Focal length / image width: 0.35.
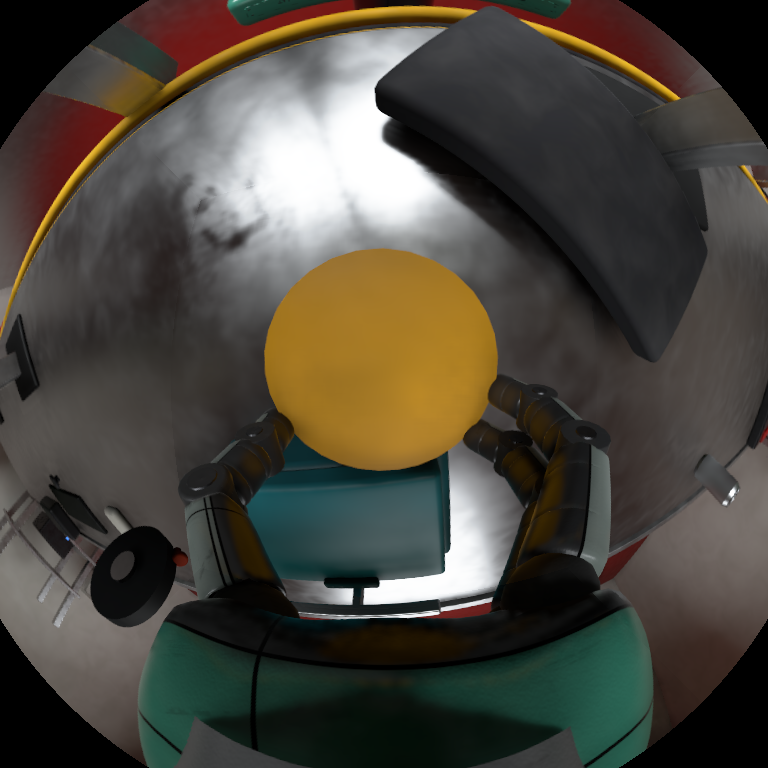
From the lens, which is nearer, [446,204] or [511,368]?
[446,204]

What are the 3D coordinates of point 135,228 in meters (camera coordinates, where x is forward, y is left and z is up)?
(0.167, 0.265, 0.166)

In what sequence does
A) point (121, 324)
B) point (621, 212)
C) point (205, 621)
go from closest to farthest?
point (205, 621) → point (621, 212) → point (121, 324)

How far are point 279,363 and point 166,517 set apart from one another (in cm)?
50.6

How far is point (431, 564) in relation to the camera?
22.2 cm

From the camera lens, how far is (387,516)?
189 mm

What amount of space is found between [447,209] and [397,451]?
0.597 feet

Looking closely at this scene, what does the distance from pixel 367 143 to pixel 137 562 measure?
1.812ft

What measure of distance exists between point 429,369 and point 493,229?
0.15 metres

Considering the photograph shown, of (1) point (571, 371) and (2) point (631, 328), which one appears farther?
(1) point (571, 371)

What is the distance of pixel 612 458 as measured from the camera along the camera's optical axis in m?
0.28

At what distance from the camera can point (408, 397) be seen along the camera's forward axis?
0.12m

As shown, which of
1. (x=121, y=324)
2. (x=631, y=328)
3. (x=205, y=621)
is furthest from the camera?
(x=121, y=324)

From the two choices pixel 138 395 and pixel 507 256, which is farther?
pixel 138 395

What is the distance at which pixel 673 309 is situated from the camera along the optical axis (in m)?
0.15

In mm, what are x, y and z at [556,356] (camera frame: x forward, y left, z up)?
(226, -167, 27)

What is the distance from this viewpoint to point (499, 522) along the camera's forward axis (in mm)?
322

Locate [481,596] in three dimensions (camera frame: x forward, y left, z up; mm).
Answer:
(429, -208, -454)

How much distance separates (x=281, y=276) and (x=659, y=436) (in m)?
0.57

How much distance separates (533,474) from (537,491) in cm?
1.0

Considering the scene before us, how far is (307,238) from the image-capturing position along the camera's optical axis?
0.19 m

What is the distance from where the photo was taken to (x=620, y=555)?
2.29 metres

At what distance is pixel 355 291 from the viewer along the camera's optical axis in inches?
3.93
